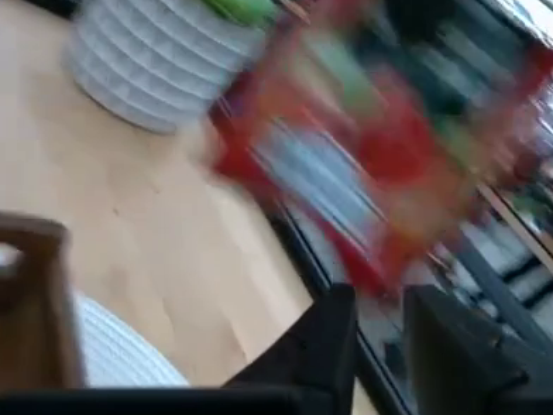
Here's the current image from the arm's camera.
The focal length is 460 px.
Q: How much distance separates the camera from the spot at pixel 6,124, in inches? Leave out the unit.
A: 12.8
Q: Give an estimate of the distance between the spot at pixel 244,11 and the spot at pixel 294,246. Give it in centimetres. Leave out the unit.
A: 21.4
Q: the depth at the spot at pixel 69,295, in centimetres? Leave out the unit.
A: 20.2
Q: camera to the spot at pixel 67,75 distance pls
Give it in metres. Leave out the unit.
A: 0.412
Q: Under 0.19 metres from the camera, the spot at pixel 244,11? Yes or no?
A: no
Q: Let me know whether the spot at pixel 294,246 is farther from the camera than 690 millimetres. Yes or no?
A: no
